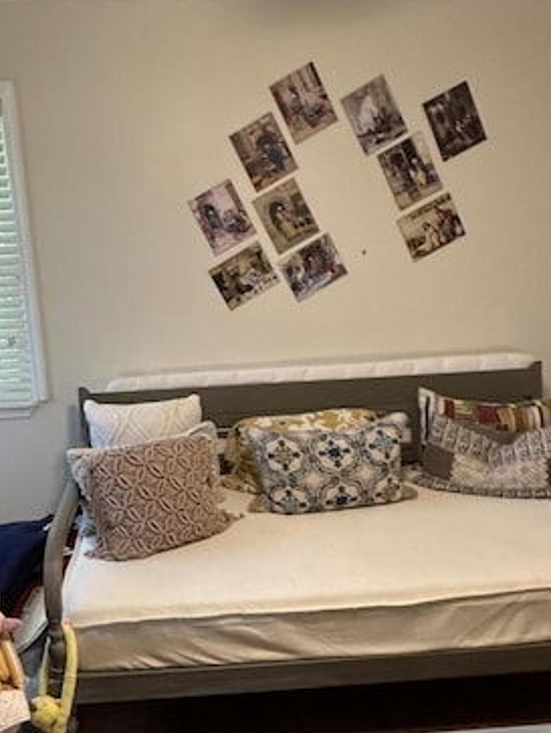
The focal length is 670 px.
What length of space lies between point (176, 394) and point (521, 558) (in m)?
1.37

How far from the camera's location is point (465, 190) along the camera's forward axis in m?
2.98

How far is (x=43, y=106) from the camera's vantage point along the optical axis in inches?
103

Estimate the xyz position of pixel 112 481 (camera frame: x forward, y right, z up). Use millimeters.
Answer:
(2117, -544, -385)

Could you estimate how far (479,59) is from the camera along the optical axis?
115 inches

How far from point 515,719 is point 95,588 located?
4.46ft

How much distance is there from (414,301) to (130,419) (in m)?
1.33

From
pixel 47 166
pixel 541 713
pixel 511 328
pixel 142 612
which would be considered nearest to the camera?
pixel 142 612

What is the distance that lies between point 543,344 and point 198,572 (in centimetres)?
198

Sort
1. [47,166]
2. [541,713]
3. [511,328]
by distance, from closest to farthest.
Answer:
[541,713] < [47,166] < [511,328]

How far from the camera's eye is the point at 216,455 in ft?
7.91

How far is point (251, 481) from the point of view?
2625 mm

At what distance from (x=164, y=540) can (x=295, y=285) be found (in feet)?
4.16

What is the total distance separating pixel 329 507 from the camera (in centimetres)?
246

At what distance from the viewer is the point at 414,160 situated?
2.92 m

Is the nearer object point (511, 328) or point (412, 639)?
point (412, 639)

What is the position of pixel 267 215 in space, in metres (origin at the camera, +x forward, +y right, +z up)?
(2.83, -0.06, 0.59)

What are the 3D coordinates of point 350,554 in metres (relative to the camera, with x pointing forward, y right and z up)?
(2.09, 0.22, -0.60)

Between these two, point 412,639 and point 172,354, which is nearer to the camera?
point 412,639

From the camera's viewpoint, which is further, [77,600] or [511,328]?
[511,328]

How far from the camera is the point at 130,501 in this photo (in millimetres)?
2103

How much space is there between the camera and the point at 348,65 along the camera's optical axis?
2.81 meters

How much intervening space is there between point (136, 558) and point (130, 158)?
1569mm
